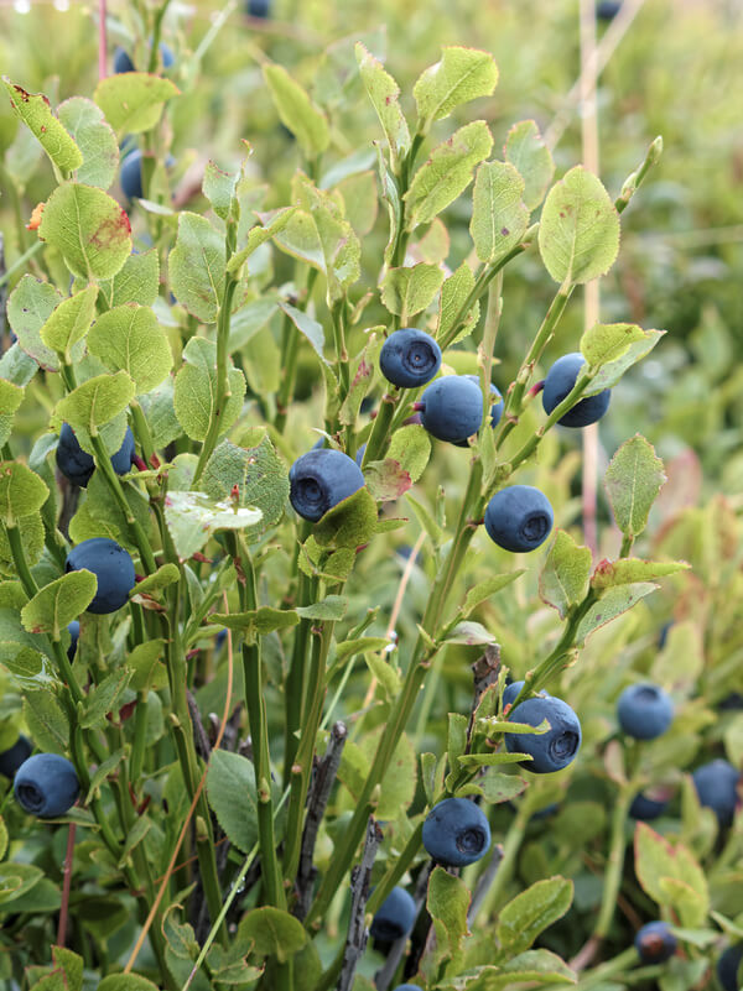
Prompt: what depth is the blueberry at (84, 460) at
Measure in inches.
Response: 6.2

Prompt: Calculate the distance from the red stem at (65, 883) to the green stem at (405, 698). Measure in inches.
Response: 2.0

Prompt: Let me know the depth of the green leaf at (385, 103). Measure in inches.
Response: 6.1

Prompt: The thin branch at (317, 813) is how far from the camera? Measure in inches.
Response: 6.8

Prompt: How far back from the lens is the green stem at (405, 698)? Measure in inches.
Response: 6.7

